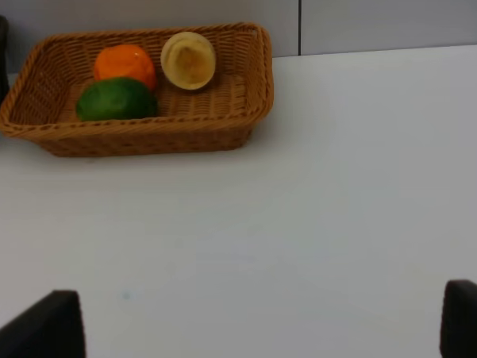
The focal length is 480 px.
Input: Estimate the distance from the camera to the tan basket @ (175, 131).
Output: 478 mm
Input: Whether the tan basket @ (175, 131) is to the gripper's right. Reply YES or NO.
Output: NO
